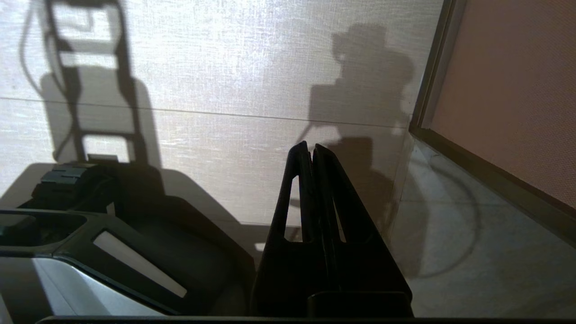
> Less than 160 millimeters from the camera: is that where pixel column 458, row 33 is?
No.
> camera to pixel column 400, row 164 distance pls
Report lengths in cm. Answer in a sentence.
The estimated depth of pixel column 400, row 164 from the camera is 48 centimeters.
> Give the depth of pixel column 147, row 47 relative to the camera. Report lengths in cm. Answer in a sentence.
The depth of pixel column 147, row 47 is 42 centimeters.
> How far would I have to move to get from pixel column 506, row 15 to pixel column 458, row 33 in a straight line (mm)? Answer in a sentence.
A straight line from pixel column 506, row 15 to pixel column 458, row 33 would be 79 millimeters long.
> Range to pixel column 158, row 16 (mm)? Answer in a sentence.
In camera coordinates, pixel column 158, row 16 has a depth of 406 millimeters.
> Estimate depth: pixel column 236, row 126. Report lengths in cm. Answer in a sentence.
From the viewpoint of this photo, pixel column 236, row 126 is 46 centimeters away.
